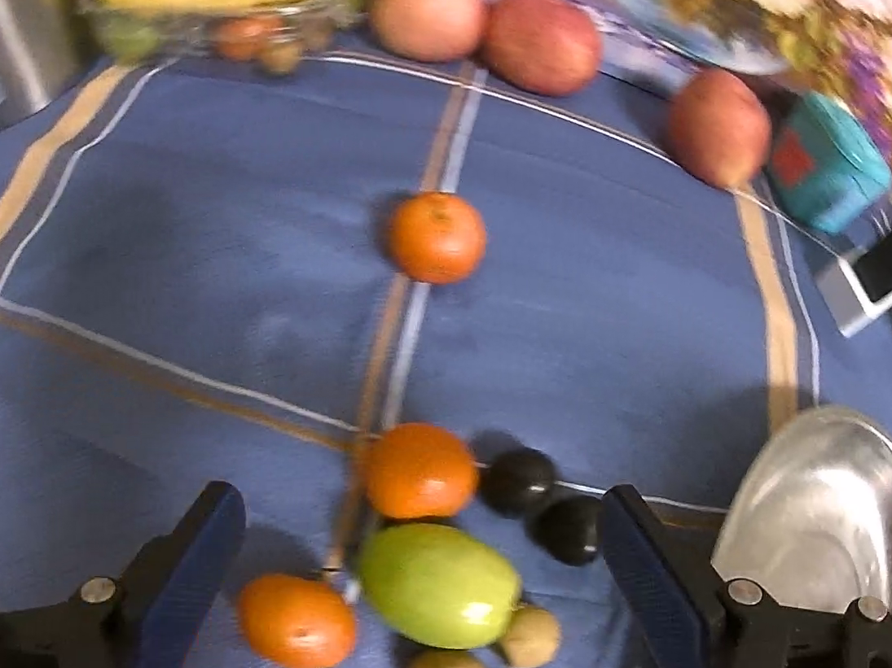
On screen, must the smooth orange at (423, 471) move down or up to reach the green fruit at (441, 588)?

down

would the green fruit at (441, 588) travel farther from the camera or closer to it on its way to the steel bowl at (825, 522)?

farther

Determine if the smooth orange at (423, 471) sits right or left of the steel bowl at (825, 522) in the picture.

left

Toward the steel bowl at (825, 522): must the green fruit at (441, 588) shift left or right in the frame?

right

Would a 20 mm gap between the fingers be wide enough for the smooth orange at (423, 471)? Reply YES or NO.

NO

